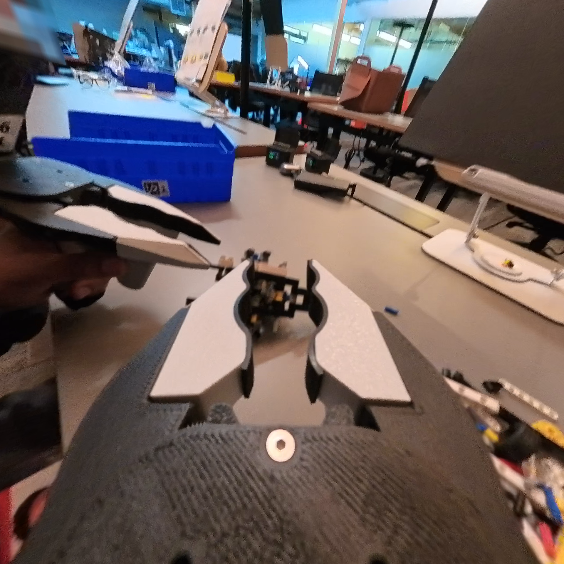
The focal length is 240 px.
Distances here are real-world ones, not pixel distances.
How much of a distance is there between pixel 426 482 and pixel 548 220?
221.3cm

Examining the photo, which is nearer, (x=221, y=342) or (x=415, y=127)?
(x=221, y=342)

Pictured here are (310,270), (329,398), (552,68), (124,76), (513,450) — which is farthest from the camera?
(124,76)

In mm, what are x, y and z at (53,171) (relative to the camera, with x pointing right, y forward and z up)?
(-176, 182, 85)

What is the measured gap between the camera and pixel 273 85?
245.8 centimetres

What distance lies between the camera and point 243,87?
1372 millimetres

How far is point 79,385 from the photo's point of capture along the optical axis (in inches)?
7.61

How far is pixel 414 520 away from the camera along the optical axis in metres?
0.041

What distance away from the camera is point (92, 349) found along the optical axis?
21.7 cm

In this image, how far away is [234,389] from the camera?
70 millimetres

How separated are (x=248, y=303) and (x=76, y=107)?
119.4cm

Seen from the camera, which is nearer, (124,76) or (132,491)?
(132,491)

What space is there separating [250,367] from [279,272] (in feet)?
0.514

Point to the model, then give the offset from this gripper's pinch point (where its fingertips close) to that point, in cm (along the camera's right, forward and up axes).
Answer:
(268, 290), offset (-1.3, 7.2, -2.2)

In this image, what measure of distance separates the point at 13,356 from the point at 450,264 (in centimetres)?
129.7

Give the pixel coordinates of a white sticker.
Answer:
(155, 188)

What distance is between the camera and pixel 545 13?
0.975 feet

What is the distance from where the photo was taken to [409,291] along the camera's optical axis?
0.342 meters

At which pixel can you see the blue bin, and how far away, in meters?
(137, 164), 0.380 meters

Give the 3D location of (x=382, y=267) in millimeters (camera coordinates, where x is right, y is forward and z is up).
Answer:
(160, 379, 24)
